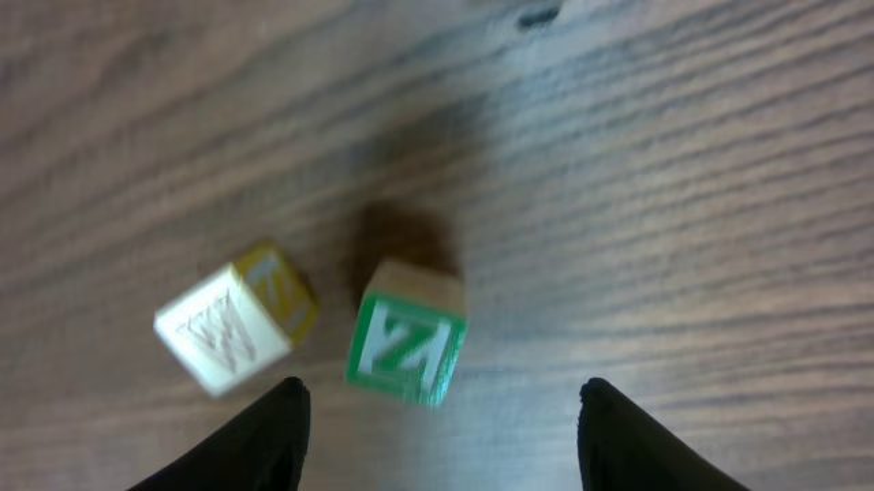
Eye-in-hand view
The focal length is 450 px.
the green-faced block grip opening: 0.029 metres.
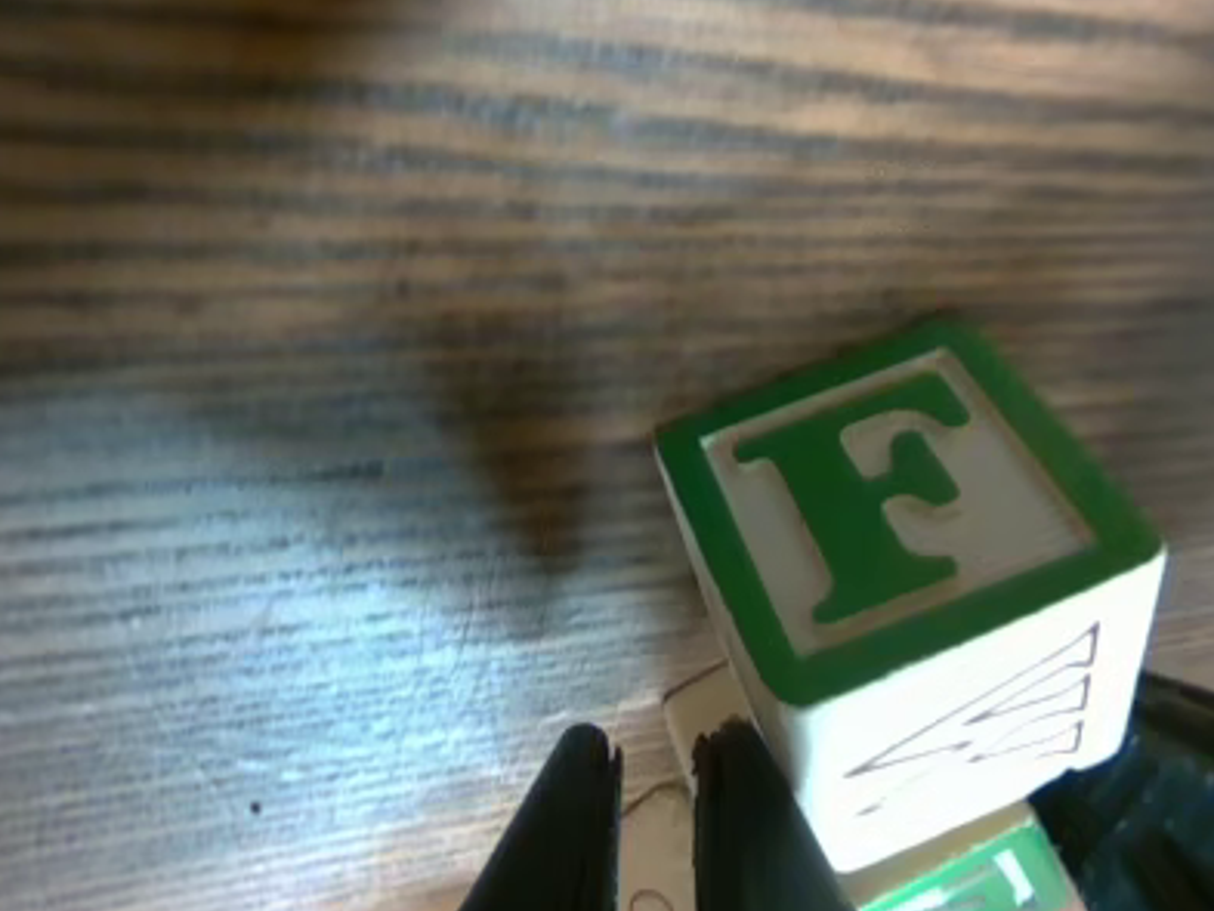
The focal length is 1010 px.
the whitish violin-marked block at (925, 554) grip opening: 0.031 metres.
